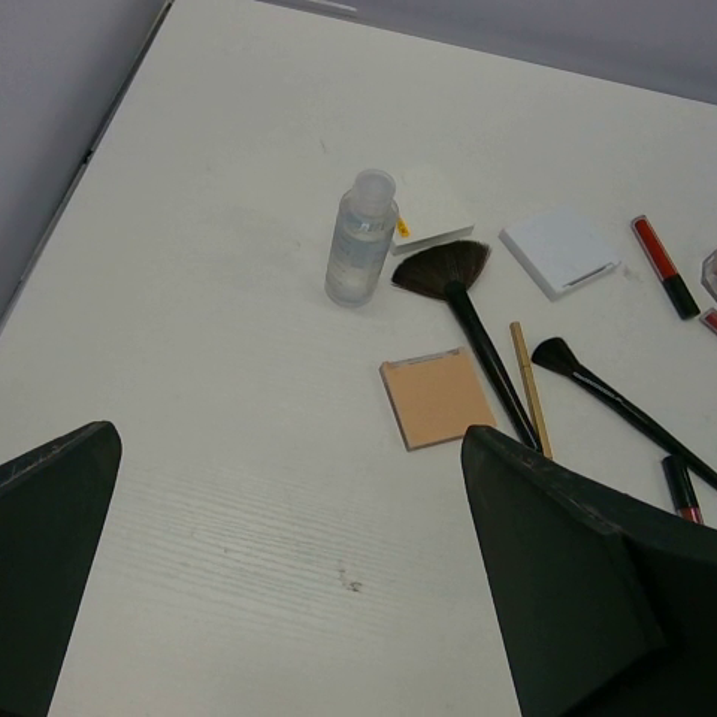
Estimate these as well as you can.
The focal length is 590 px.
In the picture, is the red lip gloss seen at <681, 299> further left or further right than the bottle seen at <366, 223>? right
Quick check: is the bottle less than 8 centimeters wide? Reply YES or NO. YES
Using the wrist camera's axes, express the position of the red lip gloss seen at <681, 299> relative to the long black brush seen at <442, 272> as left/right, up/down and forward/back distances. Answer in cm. right 20.2 centimeters, down 2.0 centimeters, forward 1.1 centimeters
